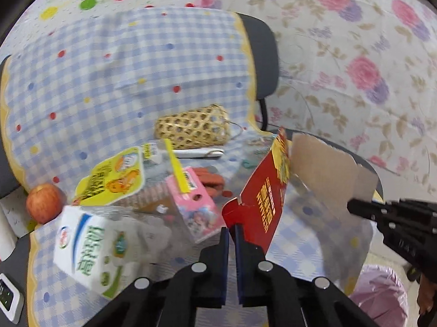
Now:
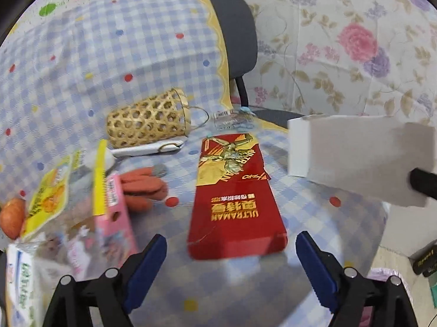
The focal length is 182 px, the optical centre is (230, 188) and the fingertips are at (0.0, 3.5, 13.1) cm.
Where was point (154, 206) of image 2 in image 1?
[214, 196]
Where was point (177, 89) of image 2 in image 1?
[219, 106]
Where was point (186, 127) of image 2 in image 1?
[225, 139]
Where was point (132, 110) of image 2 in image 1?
[182, 118]
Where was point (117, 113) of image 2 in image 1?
[168, 119]
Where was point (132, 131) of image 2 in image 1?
[182, 137]
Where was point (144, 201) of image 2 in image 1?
[211, 190]
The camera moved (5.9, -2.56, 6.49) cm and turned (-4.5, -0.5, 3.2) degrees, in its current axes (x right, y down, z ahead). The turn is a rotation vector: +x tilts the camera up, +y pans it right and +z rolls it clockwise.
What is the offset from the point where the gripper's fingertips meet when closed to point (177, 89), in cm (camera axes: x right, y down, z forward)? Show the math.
In image 1: (219, 106)
Lens distortion: too large to triangulate
Estimated depth ≈ 26.1 cm
Right of the camera ≈ -8.9 cm
Down from the camera ≈ -16.5 cm
Offset = (right, down, depth) - fingertips = (-8.9, -16.5, 26.1) - (0.0, 3.5, 13.1) = (-8.9, -20.0, 13.0) cm
Would the fingertips close on that exact spot? no
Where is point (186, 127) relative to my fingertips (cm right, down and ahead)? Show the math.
In image 1: (225, 139)
Lens distortion: too large to triangulate
Estimated depth ≈ 28.0 cm
Right of the camera ≈ -7.3 cm
Down from the camera ≈ -9.9 cm
Offset = (right, down, depth) - fingertips = (-7.3, -9.9, 28.0) - (0.0, 3.5, 13.1) = (-7.3, -13.4, 14.9) cm
Would the fingertips close on that exact spot? no
